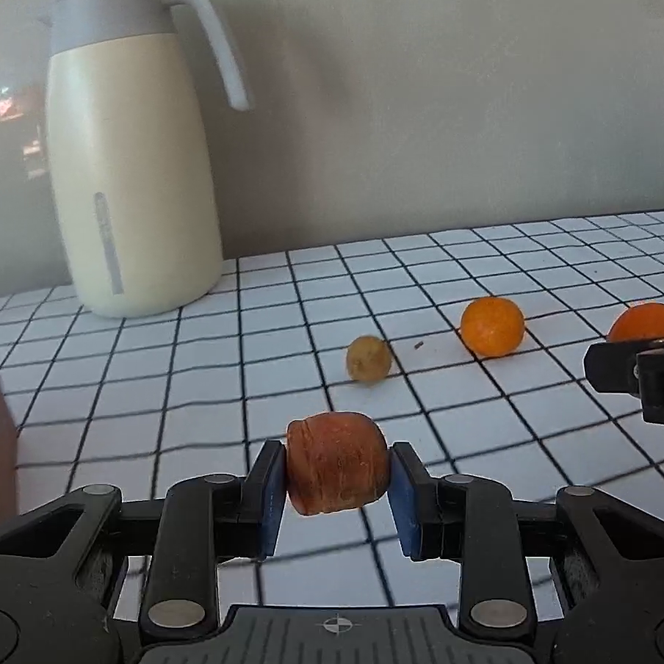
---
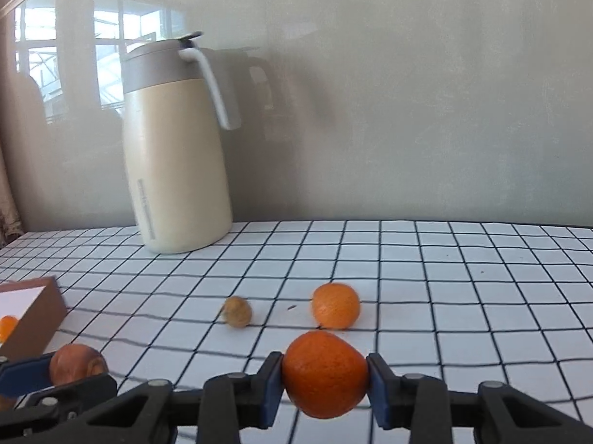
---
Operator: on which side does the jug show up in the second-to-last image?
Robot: left
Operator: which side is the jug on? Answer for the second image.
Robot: left
